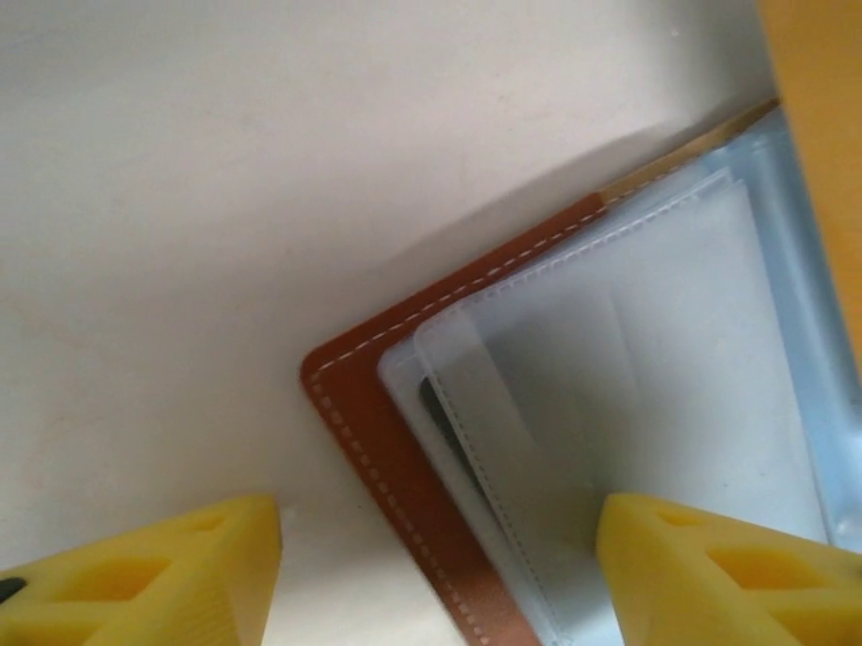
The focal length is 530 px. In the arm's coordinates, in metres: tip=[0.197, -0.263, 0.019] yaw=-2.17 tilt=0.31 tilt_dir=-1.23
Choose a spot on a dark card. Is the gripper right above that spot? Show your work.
Dark card: pixel (434, 401)
Where the gripper would land: (437, 508)
Error right in the image ≈ -0.001 m
Error up in the image ≈ 0.021 m
Image right, in the arm's axes = (cos(yaw), sin(yaw)) = (cos(-2.17), sin(-2.17)) = (-0.564, -0.826)
Image up, in the arm's axes = (-sin(yaw), cos(yaw)) = (0.826, -0.564)
Move = error right × image right + error up × image up = -0.001 × (-0.564, -0.826) + 0.021 × (0.826, -0.564) = (0.018, -0.011) m
New position = tip + move = (0.197, -0.263) + (0.018, -0.011) = (0.215, -0.274) m
Distance to move = √(0.018² + (-0.011)²) = 0.021 m
Lined up (within 0.02 m)? 0.021 ≥ 0.02, so no
